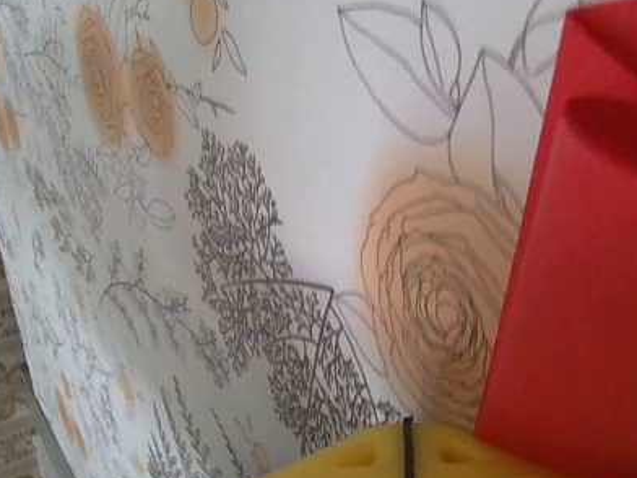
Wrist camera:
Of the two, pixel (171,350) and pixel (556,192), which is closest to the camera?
Pixel (556,192).
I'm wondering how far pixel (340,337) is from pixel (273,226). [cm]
About 2.5cm.
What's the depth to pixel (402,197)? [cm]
About 8.7cm.
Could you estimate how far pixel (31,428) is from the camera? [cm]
About 70.6cm.
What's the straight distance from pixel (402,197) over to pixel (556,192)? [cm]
About 2.9cm.
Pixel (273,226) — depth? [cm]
About 12.2cm.
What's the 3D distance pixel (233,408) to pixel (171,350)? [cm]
About 4.1cm.
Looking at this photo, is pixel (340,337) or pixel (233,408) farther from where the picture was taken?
Pixel (233,408).
